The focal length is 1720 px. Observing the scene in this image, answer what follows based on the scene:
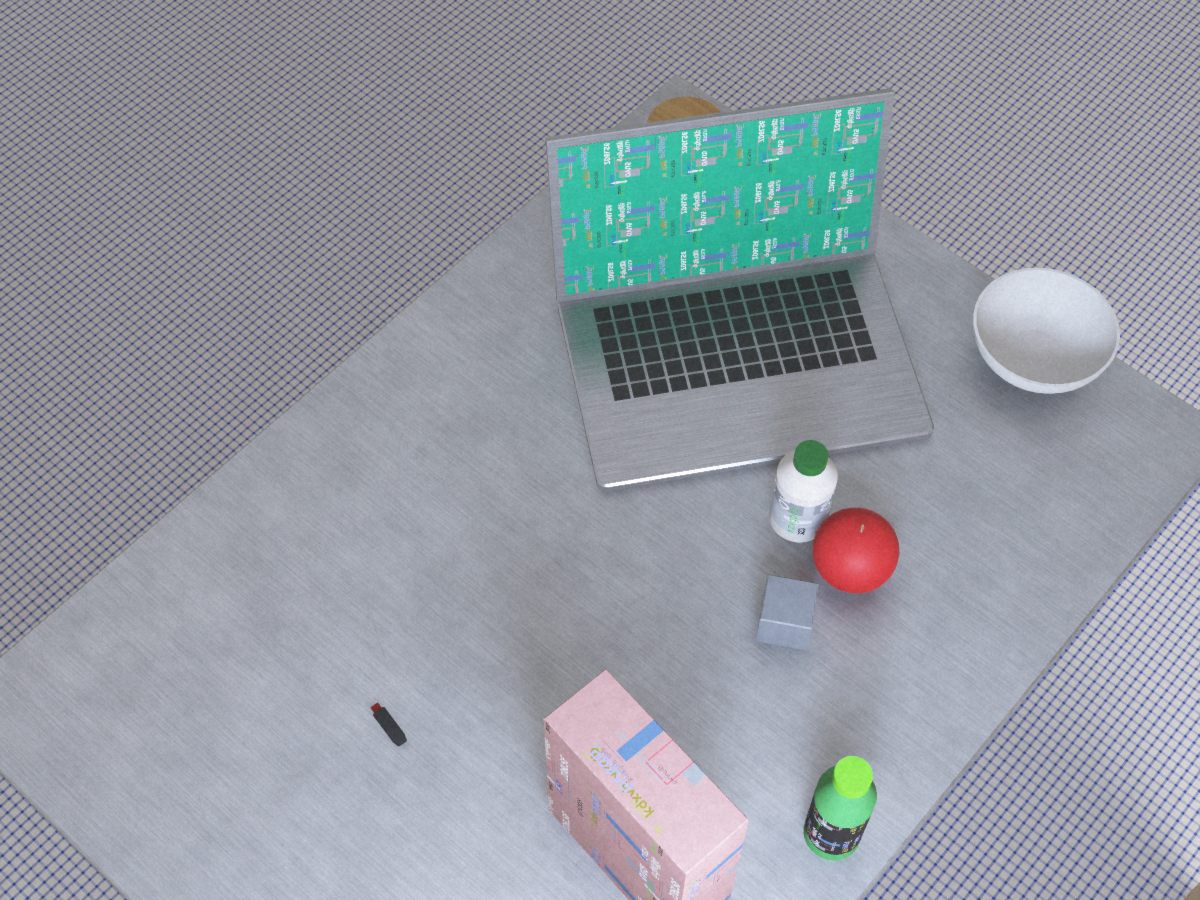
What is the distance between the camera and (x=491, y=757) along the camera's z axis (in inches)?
58.56

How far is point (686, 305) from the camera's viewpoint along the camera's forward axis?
1723mm

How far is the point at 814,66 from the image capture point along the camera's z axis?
317.4 cm

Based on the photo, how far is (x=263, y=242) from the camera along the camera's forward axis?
2.95 m

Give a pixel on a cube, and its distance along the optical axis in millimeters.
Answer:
(787, 612), 1510 millimeters

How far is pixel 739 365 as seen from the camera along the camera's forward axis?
168.6cm

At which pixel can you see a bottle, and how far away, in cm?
(840,809), 135.3 cm

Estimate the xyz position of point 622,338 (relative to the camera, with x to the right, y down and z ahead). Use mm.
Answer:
(22, -110, 1701)

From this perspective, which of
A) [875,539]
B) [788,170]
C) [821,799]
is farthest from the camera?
[788,170]

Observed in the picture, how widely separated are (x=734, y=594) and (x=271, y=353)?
57.38 inches

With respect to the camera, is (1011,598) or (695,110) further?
(695,110)

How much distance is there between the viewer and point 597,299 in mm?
1727

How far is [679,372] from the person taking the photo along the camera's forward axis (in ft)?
5.51

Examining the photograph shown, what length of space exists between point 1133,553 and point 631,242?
22.00 inches

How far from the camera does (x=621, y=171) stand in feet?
5.30

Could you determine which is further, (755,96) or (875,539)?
(755,96)

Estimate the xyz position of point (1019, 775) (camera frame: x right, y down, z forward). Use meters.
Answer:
(0.601, 0.466, 2.464)

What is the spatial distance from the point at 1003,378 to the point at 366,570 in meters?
0.63

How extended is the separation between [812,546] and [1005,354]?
313 millimetres
